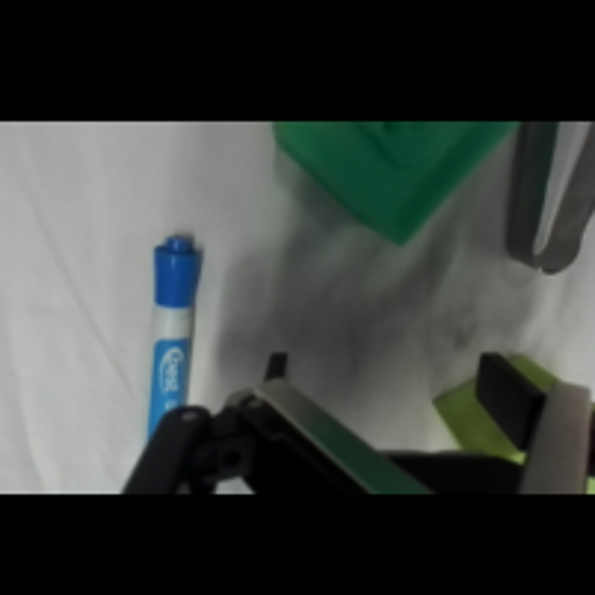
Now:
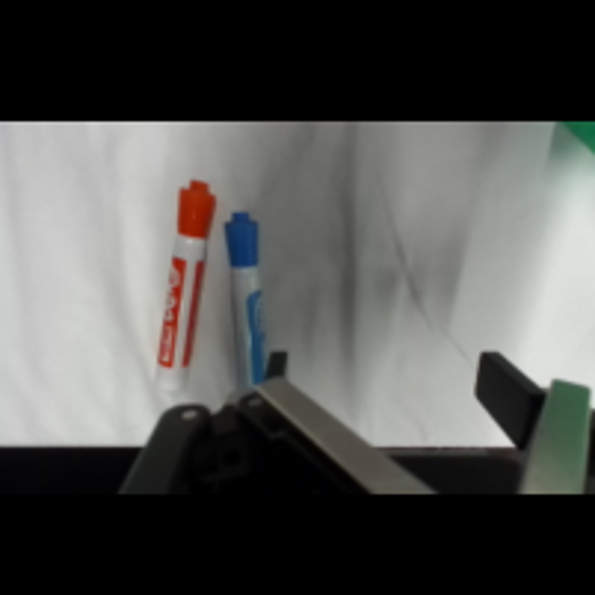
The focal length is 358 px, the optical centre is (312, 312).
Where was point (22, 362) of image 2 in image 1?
out of view
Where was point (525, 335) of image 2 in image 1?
hidden
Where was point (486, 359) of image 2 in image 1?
on the gripper
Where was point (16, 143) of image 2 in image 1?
out of view
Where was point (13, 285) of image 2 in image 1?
out of view
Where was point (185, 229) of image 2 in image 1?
moved
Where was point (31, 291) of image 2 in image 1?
out of view
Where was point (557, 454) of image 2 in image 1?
on the gripper
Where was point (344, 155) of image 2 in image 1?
out of view
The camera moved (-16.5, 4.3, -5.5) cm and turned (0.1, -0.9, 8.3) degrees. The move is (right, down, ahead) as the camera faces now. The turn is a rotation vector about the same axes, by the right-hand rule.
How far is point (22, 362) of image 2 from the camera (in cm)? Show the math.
In image 1: out of view, so can't triangulate
Estimated depth ≈ 21.3 cm
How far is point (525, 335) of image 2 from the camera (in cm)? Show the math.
In image 1: hidden, so can't triangulate
Estimated depth ≈ 24.9 cm
